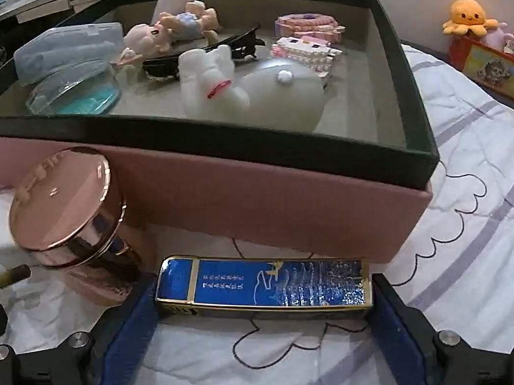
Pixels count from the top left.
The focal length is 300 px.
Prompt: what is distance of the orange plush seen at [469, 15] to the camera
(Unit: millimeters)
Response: 699 mm

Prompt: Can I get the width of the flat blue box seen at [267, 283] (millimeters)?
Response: 19 mm

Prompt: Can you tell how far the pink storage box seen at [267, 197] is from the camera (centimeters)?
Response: 10.0 cm

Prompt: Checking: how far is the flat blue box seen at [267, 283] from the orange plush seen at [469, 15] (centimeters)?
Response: 112.7 cm

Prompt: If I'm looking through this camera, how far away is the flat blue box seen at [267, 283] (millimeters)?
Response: 104 mm

